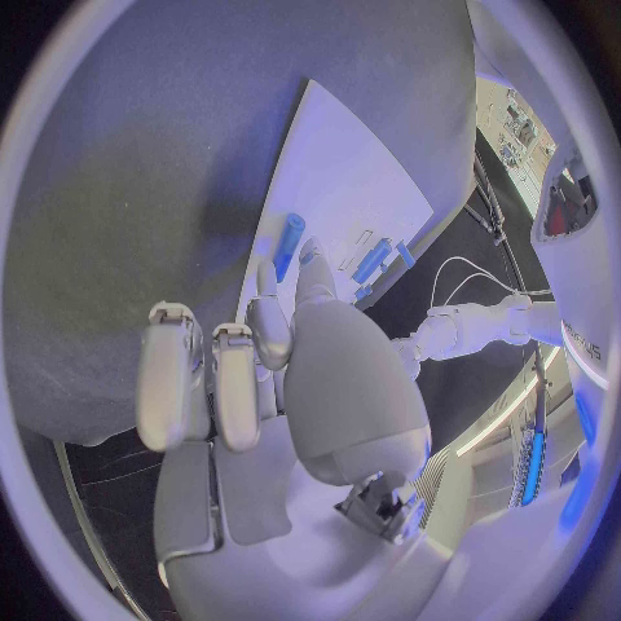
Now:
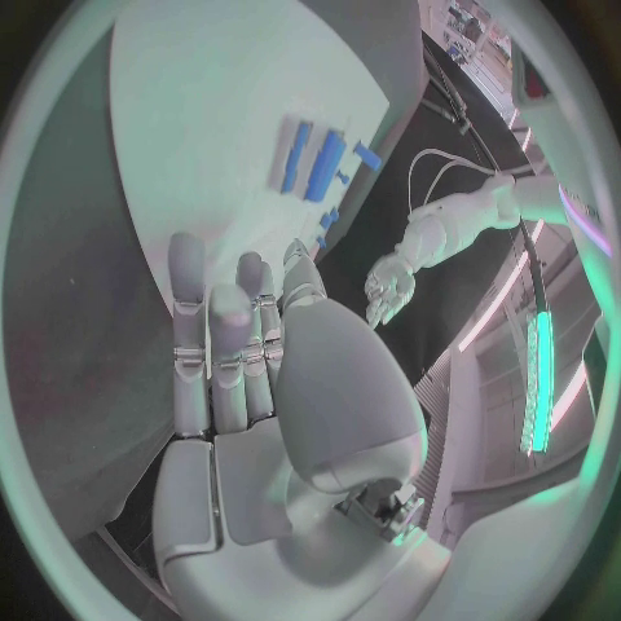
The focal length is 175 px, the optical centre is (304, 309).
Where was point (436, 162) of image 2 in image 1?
[463, 270]
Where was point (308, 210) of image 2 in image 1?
[349, 283]
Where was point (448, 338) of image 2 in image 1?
[448, 437]
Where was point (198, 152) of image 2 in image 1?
[306, 230]
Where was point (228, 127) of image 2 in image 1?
[325, 222]
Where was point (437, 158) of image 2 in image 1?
[465, 266]
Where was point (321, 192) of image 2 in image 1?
[365, 276]
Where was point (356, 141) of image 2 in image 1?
[399, 241]
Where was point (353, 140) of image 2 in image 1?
[396, 241]
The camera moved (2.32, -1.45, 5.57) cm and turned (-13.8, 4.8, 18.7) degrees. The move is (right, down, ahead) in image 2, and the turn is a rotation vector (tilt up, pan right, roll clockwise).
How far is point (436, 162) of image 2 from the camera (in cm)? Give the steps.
Match in image 1: (463, 270)
Lens distortion: too large to triangulate
Estimated depth ≈ 46.4 cm
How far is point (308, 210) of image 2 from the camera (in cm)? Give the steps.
Match in image 1: (349, 283)
Lens distortion: too large to triangulate
Estimated depth ≈ 23.4 cm
